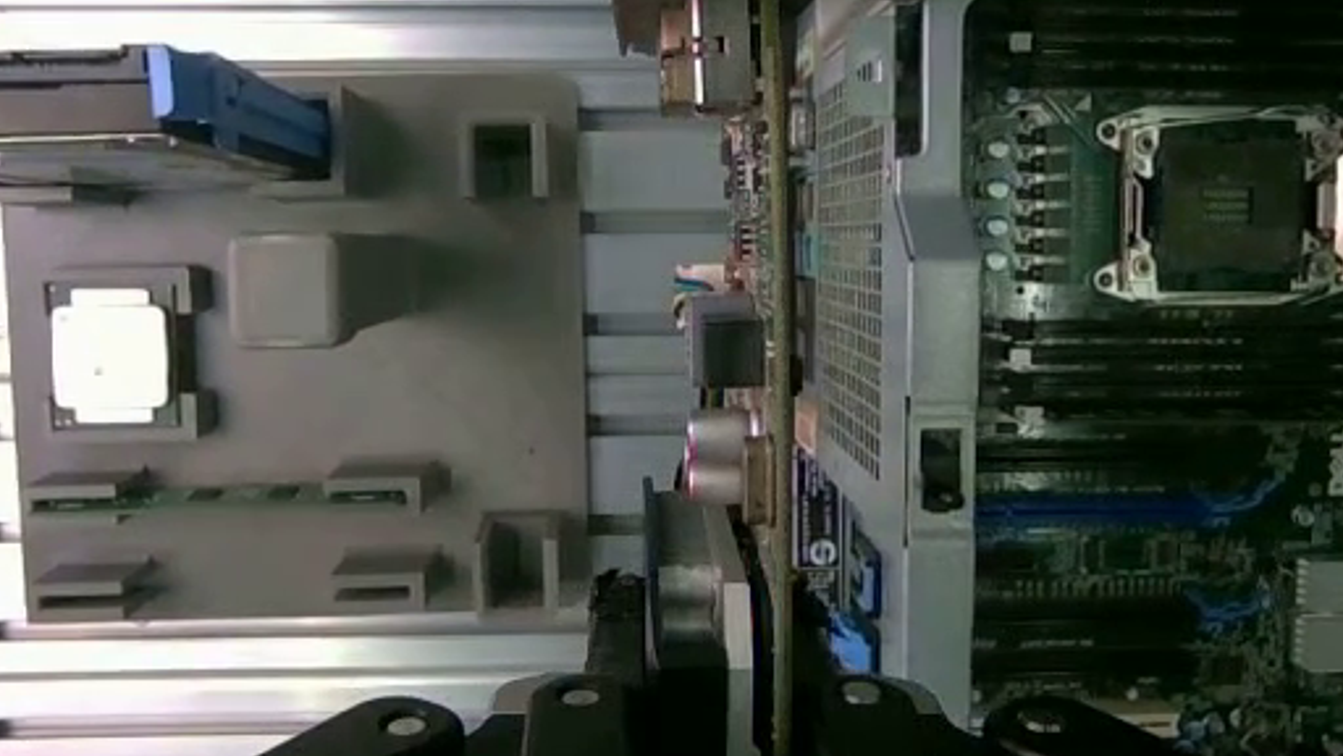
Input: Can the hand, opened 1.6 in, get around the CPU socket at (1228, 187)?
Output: No
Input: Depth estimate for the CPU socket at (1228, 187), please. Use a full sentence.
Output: Seen from the camera, the CPU socket at (1228, 187) lies at a depth of 389 mm.
